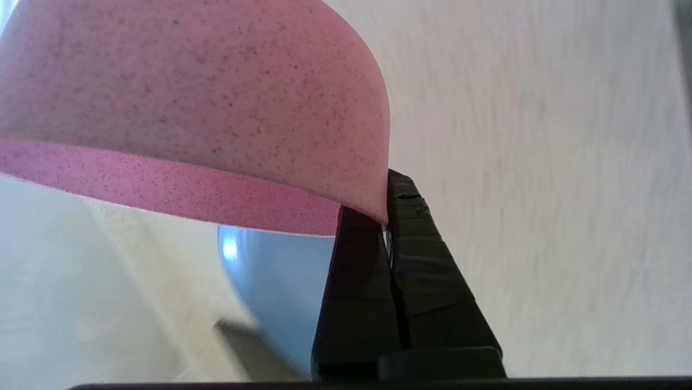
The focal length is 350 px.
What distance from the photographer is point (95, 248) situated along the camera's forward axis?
0.50 meters

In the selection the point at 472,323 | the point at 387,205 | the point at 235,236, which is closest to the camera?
the point at 472,323

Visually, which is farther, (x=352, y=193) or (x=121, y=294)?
(x=121, y=294)

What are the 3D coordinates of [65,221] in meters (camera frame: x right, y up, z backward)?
(-0.383, -0.030, -0.483)

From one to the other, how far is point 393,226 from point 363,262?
0.67 inches

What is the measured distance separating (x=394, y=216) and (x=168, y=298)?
1.776 feet

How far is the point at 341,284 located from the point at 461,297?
0.089ft

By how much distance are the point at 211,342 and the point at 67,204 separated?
290 millimetres

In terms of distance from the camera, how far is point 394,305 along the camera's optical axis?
0.08 metres

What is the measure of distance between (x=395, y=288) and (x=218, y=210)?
115 millimetres

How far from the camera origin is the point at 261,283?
0.37m

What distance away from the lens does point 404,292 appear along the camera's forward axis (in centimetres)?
8.0

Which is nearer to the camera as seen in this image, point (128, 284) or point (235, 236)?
point (235, 236)

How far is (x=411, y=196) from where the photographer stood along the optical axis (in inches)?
4.61

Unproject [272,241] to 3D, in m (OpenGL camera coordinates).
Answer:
(-0.071, -0.041, -0.345)

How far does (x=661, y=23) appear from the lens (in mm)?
128

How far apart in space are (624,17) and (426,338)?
0.15 metres

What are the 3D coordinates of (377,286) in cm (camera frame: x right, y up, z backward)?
(0.8, -2.0, -8.3)

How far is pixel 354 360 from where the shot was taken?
65 mm

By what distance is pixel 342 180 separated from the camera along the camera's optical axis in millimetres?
88

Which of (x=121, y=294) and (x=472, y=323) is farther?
(x=121, y=294)

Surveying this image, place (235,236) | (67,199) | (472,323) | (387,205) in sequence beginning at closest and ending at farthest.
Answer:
1. (472,323)
2. (387,205)
3. (235,236)
4. (67,199)

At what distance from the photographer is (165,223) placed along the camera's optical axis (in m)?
0.48
